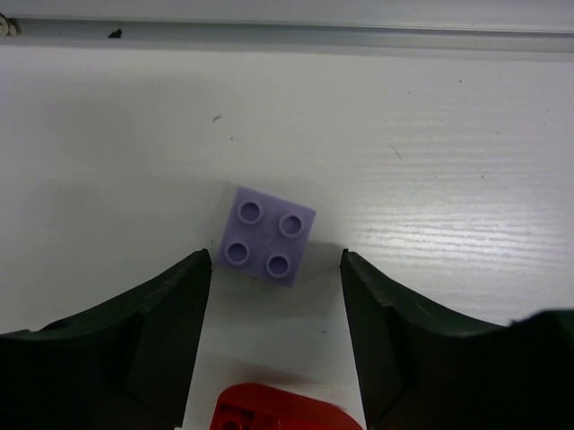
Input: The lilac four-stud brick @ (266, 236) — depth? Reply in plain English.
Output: It's 13.5 centimetres away.
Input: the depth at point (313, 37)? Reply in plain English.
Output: Depth: 14.7 centimetres.
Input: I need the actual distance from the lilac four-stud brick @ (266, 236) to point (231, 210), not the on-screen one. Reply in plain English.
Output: About 1.6 centimetres.
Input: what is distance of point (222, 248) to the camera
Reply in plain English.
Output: Depth: 13.5 centimetres.
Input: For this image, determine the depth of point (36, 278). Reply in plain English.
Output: Somewhere near 15.1 centimetres.
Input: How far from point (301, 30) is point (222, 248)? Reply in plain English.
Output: Somewhere around 9.7 centimetres.
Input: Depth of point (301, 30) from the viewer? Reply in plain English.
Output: Around 14.7 centimetres.
